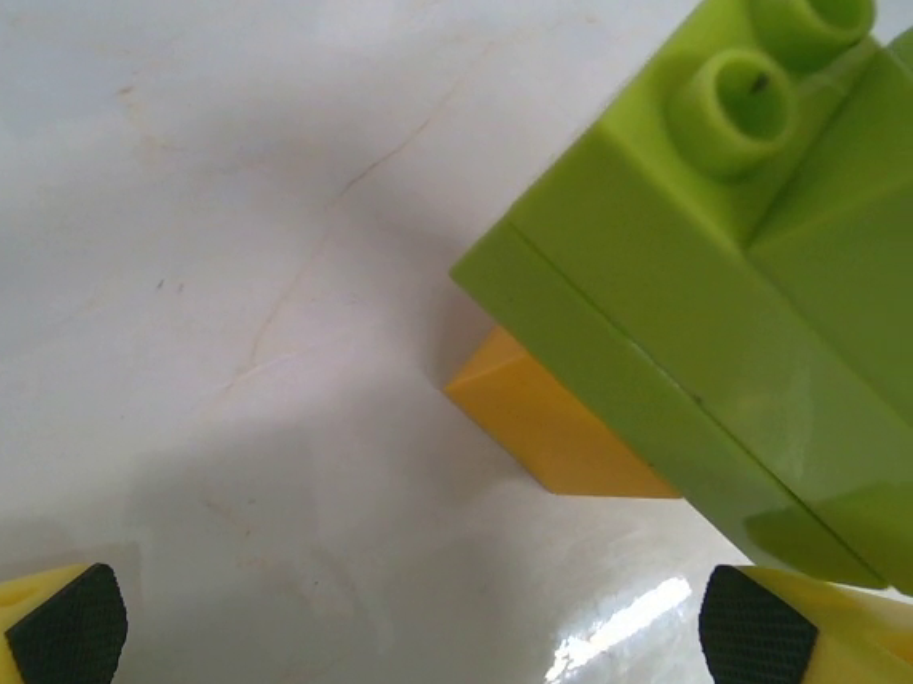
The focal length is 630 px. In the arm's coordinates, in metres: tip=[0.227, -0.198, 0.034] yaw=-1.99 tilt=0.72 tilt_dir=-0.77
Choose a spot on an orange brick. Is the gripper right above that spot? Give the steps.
Orange brick: at (562, 437)
Spot straight below the gripper: (379, 581)
Offset right in the picture: about 0.024 m
Offset up in the picture: about 0.024 m
Picture right, in the arm's axes = (cos(yaw), sin(yaw)) = (cos(-1.99), sin(-1.99)) = (-0.407, -0.913)
Picture up, in the arm's axes = (-sin(yaw), cos(yaw)) = (0.913, -0.407)
Move = offset right * picture right + offset up * picture up = 0.024 * (-0.407, -0.913) + 0.024 * (0.913, -0.407) = (0.012, -0.032) m
Goal = tip + move = (0.227, -0.198) + (0.012, -0.032) = (0.239, -0.230) m
Distance to move = sqrt(0.012^2 + (-0.032)^2) = 0.034 m
Lined up (within 0.02 m)? 0.034 >= 0.02, so no
